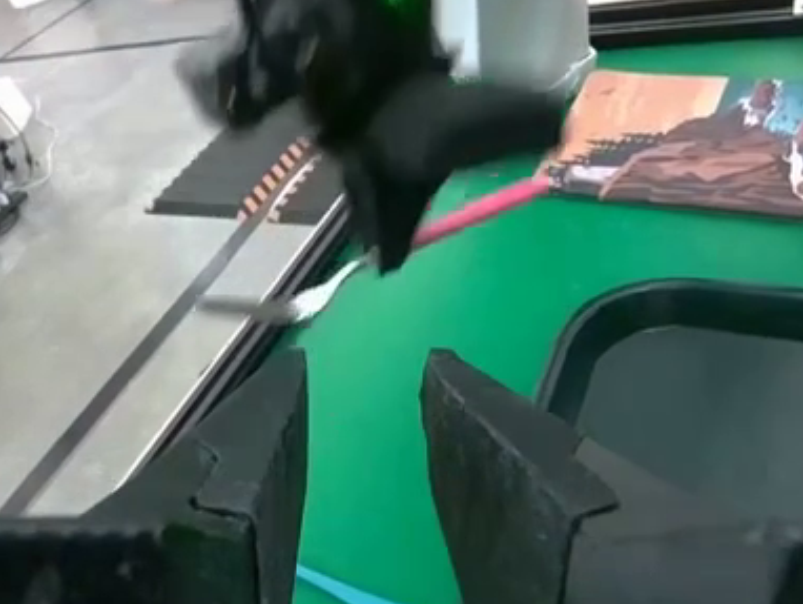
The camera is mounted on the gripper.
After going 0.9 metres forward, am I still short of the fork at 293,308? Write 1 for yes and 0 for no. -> 0
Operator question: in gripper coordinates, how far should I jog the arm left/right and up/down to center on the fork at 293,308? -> Left by 0.018 metres, down by 0.150 metres
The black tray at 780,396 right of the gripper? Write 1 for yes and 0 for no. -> 1
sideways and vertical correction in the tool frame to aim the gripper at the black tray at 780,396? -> Right by 0.226 metres, down by 0.122 metres
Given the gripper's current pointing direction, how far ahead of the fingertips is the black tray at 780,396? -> 0.194 metres
